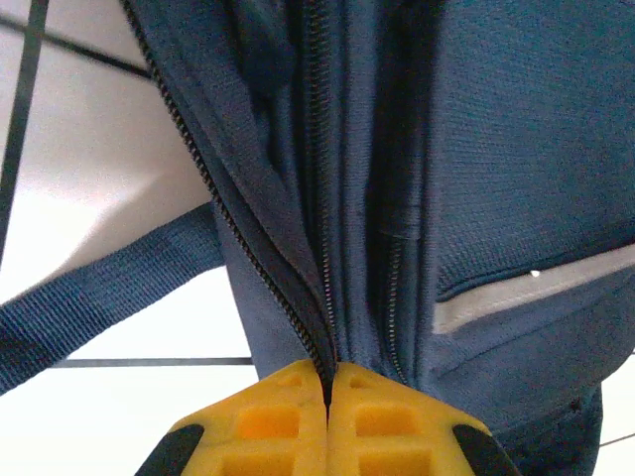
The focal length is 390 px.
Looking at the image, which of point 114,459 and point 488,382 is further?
point 488,382

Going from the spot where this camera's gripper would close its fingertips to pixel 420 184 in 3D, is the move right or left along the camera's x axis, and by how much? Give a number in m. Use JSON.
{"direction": "right", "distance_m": 0.035}

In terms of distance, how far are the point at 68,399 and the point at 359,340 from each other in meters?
0.103

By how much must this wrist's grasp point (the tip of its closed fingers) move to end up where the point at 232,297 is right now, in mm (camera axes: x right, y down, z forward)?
(-35, -11, 65)

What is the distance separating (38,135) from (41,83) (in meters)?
0.015

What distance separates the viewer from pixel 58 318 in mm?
125

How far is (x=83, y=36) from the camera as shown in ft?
0.391

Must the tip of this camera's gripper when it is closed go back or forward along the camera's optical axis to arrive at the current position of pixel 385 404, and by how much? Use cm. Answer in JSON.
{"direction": "back", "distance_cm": 2.2}

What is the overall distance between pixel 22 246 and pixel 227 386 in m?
0.092

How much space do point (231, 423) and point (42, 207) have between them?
0.099 meters

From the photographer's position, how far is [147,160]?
0.441ft

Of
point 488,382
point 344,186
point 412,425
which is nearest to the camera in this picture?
point 412,425

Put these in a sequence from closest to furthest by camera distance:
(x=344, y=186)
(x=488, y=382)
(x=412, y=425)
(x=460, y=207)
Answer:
(x=412, y=425), (x=344, y=186), (x=460, y=207), (x=488, y=382)

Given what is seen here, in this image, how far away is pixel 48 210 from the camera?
0.400ft

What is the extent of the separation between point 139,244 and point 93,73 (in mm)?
56

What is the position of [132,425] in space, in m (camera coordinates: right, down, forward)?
(-0.069, 0.070, 0.146)

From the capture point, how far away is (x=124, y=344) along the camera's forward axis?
140 millimetres

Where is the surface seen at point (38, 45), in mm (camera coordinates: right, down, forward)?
(-81, -57, 114)

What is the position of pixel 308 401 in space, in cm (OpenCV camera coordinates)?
(-0.1, 2.9, 7.2)

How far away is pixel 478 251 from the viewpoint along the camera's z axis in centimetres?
16.4

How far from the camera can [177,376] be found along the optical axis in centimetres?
15.2

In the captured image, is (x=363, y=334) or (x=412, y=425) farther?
(x=363, y=334)

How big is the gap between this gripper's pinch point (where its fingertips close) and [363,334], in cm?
5.4

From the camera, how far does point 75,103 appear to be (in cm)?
12.1

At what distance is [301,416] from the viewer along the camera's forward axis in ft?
0.224

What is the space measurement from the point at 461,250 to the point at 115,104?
0.137 meters

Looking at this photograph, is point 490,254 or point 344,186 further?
point 490,254
